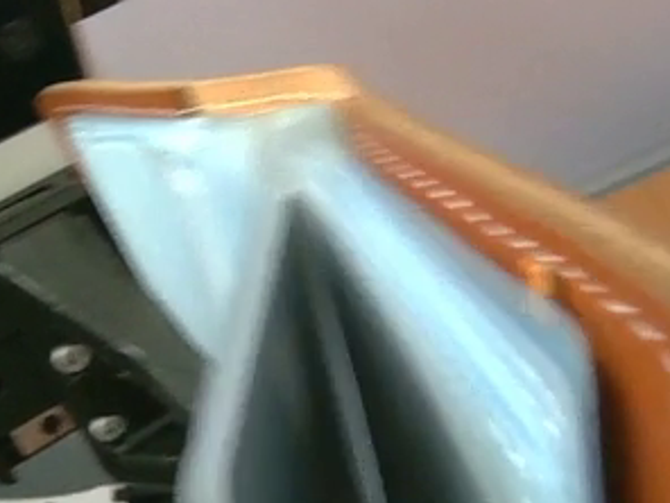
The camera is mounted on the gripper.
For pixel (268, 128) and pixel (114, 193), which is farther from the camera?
The more distant is pixel (114, 193).
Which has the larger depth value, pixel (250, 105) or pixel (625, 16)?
I'd go with pixel (625, 16).
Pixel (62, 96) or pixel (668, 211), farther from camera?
Pixel (668, 211) lies farther out.
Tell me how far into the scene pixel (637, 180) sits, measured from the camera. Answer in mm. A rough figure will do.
I'd say 687 mm.
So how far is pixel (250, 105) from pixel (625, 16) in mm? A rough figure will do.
roughly 597 mm
